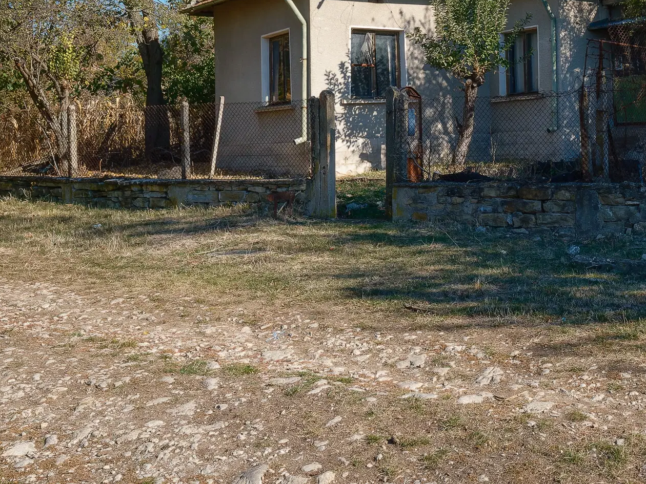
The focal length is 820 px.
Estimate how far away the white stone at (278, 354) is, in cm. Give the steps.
Edges: (261, 356), (291, 355)
True size ~ 17.5 cm
Apparent size = sqrt((291 - 261)**2 + (356 - 355)**2) = 30 px
Distance = focal length * true size / apparent size = 820 * 17.5 / 30 = 478.3 cm
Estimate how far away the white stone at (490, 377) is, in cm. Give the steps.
Edges: (476, 377), (503, 373)
True size ~ 14.3 cm
Apparent size = sqrt((503 - 476)**2 + (377 - 373)**2) = 27 px
Distance = focal length * true size / apparent size = 820 * 14.3 / 27 = 434.3 cm
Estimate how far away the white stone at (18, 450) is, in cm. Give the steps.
Edges: (2, 453), (35, 446)
True size ~ 14.2 cm
Apparent size = sqrt((35 - 2)**2 + (453 - 446)**2) = 34 px
Distance = focal length * true size / apparent size = 820 * 14.2 / 34 = 342.5 cm
